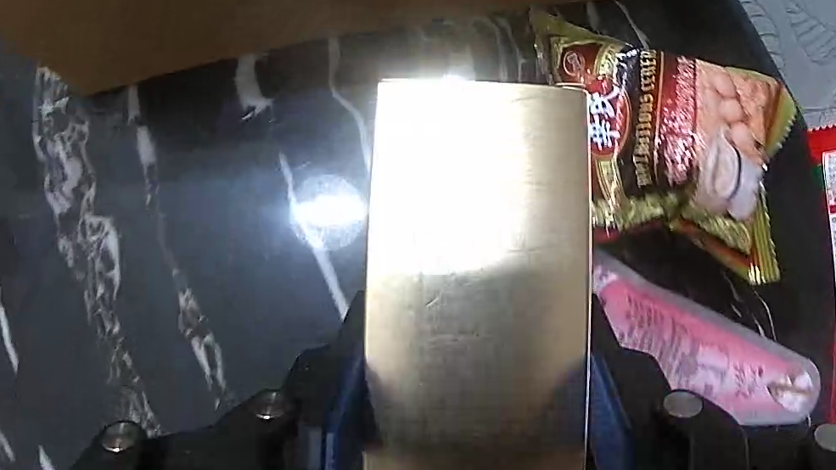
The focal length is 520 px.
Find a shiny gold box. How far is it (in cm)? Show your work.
Location: (478, 276)
Opposite edges: (365, 316), (589, 323)
Apparent size = sqrt((589 - 365)**2 + (323 - 316)**2) = 224 px
Real size ~ 4.3 cm
Depth = focal length * real size / apparent size = 520 * 4.3 / 224 = 10.0 cm
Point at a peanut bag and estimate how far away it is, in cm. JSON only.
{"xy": [686, 148], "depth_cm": 14.7}
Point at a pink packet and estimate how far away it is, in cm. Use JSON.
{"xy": [703, 360], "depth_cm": 16.7}
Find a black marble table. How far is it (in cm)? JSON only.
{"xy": [134, 208], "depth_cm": 16.6}
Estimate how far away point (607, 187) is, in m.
0.16
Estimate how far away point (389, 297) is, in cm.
9.5
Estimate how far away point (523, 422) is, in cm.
9.2
